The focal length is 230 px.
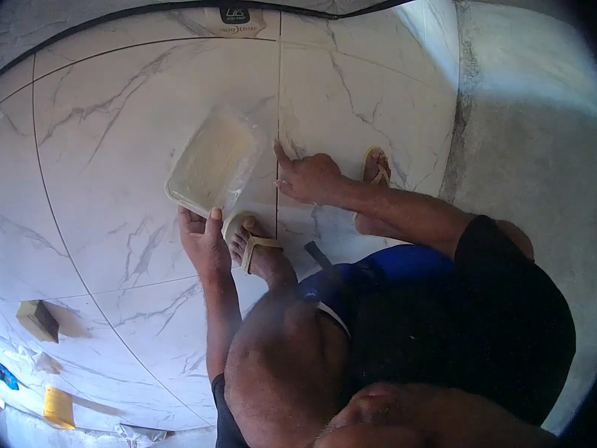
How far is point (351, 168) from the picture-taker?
55.8 centimetres

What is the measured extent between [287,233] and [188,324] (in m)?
0.379

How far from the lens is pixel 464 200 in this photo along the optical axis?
0.737 meters

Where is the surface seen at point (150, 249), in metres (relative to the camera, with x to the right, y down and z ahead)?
(-0.304, 0.054, 0.402)

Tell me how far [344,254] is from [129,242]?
574 millimetres

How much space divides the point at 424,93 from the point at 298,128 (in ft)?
1.542

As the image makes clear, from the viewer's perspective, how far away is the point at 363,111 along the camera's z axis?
496 millimetres

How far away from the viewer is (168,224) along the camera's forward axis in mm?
402

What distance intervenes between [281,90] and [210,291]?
0.386m

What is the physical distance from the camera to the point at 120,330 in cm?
44.0

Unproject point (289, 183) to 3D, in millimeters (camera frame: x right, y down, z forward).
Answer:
(-18, -77, 435)

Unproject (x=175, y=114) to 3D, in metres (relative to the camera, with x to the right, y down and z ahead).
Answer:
(-0.205, -0.187, 0.317)

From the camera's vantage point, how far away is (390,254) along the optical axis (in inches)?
20.25

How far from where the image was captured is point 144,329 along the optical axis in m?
0.479

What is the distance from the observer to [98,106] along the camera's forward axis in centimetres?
23.5

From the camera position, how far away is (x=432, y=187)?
0.801 meters

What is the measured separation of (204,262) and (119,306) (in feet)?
1.111

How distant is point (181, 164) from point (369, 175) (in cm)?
44.2
